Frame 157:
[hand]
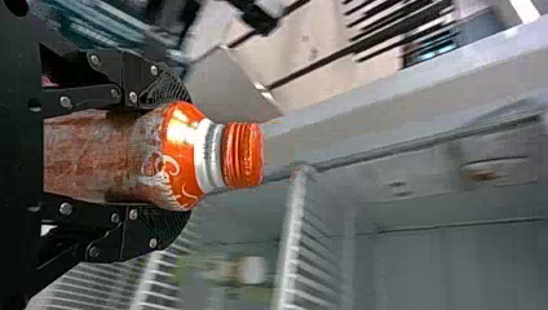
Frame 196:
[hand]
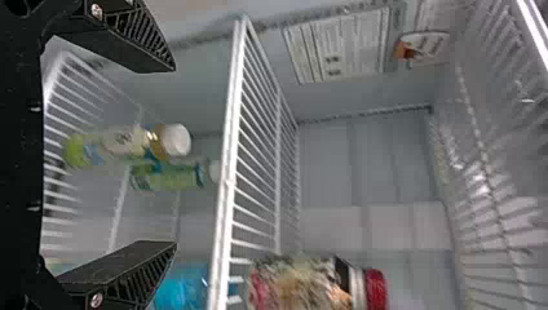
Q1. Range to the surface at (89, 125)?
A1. approximately 45.9 cm

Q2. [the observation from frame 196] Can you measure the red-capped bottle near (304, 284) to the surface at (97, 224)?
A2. approximately 36.5 cm

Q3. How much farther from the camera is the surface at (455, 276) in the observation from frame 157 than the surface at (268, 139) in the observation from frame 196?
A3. 10.6 cm

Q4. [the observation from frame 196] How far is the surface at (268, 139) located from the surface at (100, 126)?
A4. approximately 31.4 cm

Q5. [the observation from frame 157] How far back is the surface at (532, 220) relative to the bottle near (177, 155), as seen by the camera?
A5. approximately 34.4 cm

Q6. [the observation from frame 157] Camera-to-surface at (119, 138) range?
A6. approximately 13.4 cm

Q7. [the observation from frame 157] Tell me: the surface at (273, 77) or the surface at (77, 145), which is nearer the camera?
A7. the surface at (77, 145)

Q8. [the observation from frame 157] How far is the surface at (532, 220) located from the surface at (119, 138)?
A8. approximately 61.9 cm

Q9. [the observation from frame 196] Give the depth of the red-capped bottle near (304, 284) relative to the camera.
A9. approximately 26.0 cm

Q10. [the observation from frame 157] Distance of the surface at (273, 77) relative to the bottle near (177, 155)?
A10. approximately 140.9 cm

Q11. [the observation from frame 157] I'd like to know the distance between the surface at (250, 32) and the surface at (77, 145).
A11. approximately 116.0 cm

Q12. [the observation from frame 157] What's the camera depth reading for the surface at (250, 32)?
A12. approximately 118.0 cm

